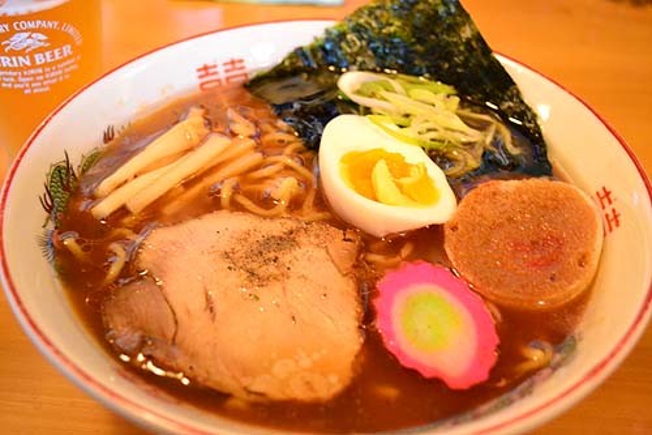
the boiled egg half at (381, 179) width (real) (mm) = 38
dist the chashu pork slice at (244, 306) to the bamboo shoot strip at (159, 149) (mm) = 99
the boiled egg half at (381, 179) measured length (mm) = 59
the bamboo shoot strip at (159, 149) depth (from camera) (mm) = 420
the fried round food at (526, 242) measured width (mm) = 58
